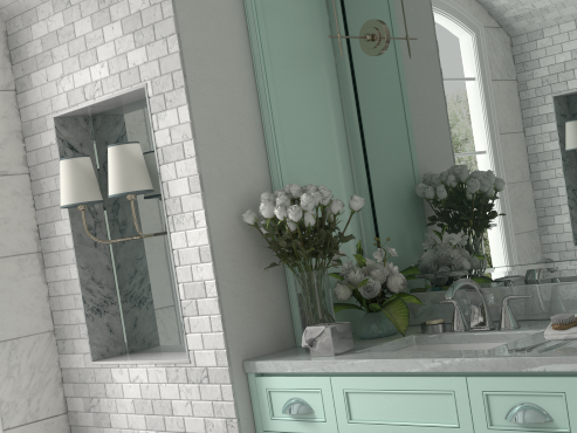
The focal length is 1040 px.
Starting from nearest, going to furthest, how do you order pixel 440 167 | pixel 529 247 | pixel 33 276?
pixel 529 247 → pixel 440 167 → pixel 33 276

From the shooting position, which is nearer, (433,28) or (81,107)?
(433,28)

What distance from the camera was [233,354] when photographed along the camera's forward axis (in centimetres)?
394

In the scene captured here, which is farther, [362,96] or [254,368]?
[362,96]

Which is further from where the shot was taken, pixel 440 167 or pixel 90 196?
pixel 90 196

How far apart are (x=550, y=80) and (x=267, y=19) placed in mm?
1168

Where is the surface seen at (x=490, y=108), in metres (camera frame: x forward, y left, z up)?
(3.90, -0.76, 0.41)

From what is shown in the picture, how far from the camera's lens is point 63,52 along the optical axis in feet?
14.7

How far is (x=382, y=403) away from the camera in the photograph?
348cm

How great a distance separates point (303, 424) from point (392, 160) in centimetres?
117

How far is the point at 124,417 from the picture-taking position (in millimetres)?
4465

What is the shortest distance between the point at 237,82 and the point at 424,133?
0.77 metres

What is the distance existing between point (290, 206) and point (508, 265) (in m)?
0.86

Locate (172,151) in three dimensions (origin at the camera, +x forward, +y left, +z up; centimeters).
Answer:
(402, 45, 25)

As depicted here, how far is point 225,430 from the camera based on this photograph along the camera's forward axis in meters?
3.97

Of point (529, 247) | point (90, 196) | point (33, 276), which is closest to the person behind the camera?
point (529, 247)

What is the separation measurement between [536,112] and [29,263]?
7.80 feet

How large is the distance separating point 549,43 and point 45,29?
218cm

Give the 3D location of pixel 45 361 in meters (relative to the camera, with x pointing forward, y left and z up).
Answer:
(4.75, 1.11, -0.66)

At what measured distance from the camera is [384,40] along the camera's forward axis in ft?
13.8

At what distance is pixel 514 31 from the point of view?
3.79 m

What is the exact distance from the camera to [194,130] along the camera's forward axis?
12.9 feet

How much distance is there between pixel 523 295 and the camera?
3.65m
